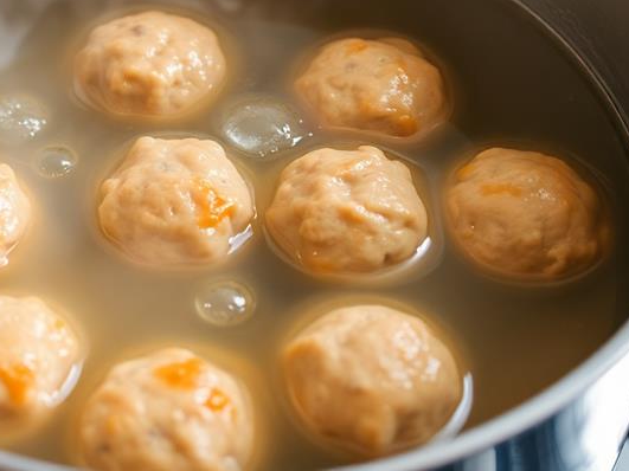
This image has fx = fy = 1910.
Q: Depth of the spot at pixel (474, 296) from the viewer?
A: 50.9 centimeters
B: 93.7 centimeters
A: A: 50.9 centimeters
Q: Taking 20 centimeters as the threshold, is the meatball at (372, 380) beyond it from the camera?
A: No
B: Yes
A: B: Yes
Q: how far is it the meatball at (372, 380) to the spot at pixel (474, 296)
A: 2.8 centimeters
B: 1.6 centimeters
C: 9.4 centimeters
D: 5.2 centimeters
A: D: 5.2 centimeters
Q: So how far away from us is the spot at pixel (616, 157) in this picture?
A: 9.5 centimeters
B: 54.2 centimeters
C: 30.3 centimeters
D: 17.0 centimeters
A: B: 54.2 centimeters
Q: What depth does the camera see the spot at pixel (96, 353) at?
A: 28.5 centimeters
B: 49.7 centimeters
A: B: 49.7 centimeters
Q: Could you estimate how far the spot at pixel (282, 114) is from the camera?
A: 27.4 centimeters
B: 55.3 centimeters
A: B: 55.3 centimeters
